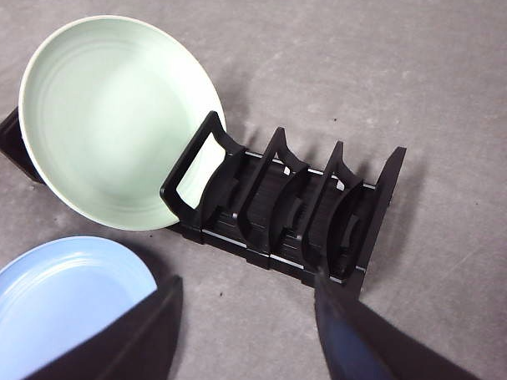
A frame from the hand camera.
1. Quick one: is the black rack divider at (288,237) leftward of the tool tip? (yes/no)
No
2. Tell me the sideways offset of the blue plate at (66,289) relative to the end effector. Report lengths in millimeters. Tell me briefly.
Maybe 179 mm to the left.
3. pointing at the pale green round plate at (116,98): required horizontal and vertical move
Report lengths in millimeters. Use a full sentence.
126 mm to the left and 29 mm up should do it.
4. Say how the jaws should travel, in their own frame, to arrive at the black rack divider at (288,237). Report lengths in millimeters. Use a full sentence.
Go 40 mm to the right, 94 mm down and 216 mm forward.
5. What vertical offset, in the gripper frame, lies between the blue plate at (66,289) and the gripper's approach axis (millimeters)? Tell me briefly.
Shift 150 mm down to line up.
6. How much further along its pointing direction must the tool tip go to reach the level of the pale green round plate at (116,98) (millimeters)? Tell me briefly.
Still 273 mm.
